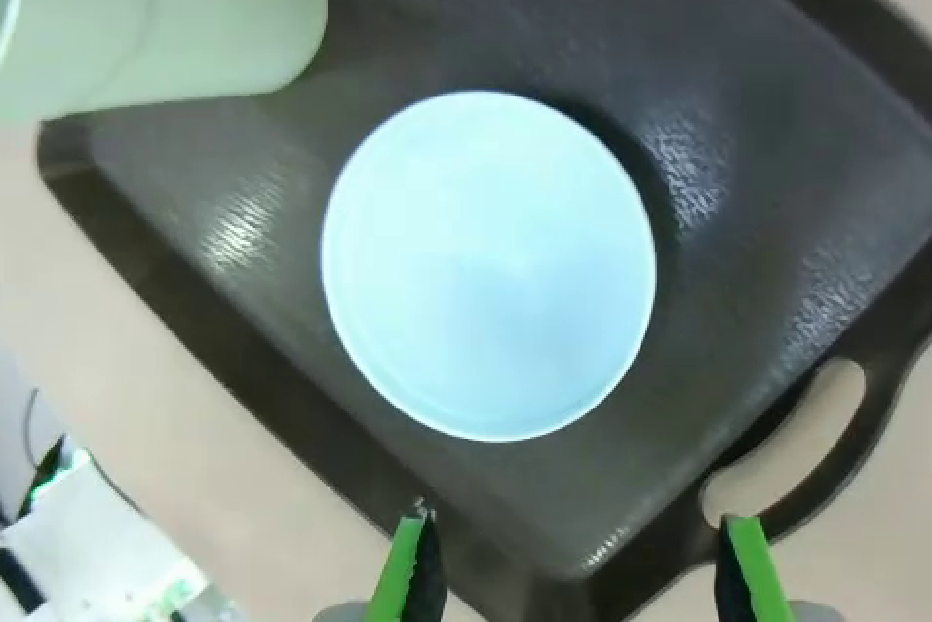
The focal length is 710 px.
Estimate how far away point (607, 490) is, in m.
0.295
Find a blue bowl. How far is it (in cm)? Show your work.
Location: (488, 264)
Opposite edges: (488, 92), (488, 441)
Size in the image = 441 − 92 = 349 px
Actual size ≈ 11.4 cm
Distance = focal length × actual size ÷ size in the image = 710 × 11.4 ÷ 349 = 23.2 cm
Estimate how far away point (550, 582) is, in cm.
31.3
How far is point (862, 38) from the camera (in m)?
0.214
